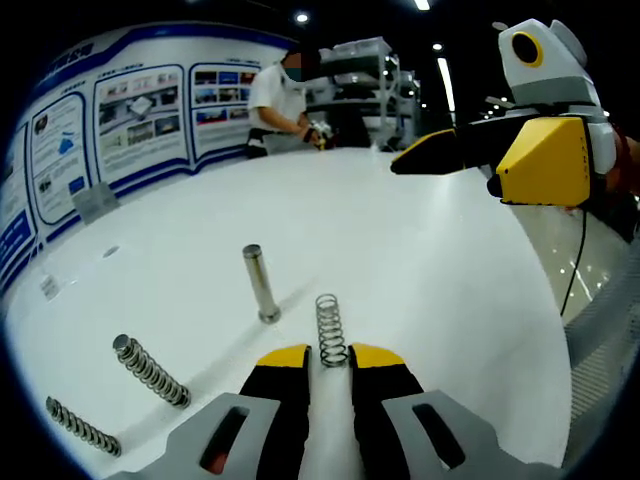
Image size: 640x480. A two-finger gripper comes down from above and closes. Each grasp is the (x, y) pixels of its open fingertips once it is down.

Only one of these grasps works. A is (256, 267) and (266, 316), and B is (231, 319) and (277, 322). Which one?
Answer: A

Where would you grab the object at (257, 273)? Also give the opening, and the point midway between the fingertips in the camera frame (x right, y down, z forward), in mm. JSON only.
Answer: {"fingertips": [[241, 288], [282, 287]], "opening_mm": 28, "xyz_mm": [-42, 28, 132]}

